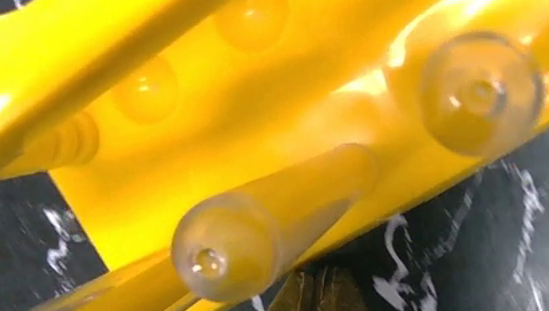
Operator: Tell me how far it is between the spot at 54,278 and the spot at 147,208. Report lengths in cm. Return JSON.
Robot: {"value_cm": 6}
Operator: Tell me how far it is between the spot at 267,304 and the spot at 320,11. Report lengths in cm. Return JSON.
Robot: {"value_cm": 8}
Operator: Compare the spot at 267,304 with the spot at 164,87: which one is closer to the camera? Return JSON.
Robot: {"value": "spot at 164,87"}
